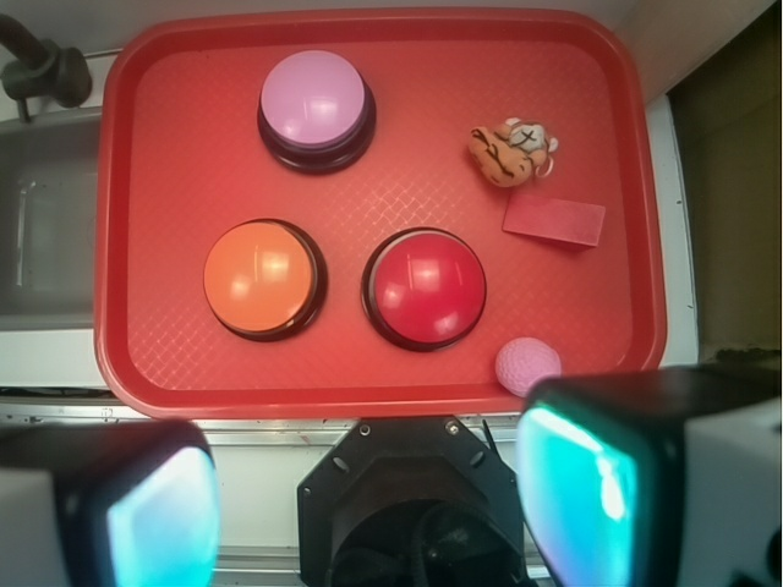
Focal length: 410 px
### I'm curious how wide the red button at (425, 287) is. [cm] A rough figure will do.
About 8 cm.

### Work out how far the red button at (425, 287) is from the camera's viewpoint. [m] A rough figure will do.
About 0.27 m.

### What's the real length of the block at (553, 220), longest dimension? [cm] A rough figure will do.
About 7 cm.

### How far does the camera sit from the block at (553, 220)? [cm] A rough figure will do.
About 30 cm.

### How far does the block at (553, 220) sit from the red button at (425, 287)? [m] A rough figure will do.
About 0.12 m.

